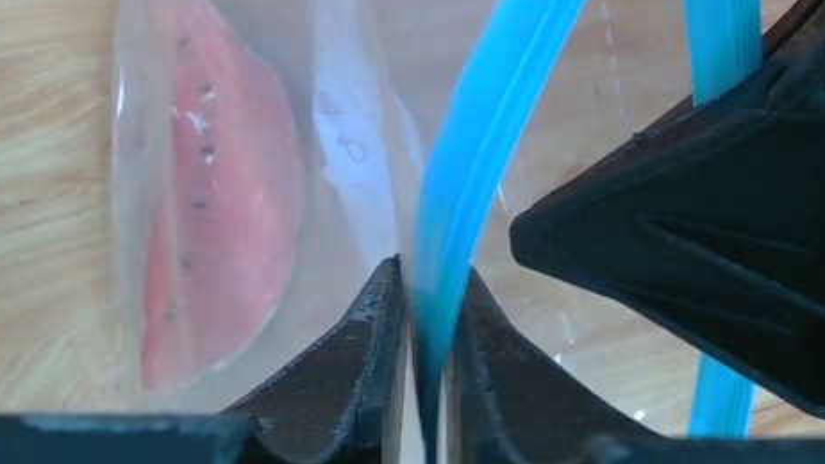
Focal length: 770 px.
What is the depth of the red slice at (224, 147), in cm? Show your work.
True size ≈ 14.4 cm
Edges: (221, 360), (227, 23)
Size in the image = √((227 − 221)² + (360 − 23)²) = 337 px
Depth = focal length × true size / size in the image = 770 × 14.4 / 337 = 32.9 cm
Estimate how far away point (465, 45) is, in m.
0.365
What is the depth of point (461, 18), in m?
0.365
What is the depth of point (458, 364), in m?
0.113
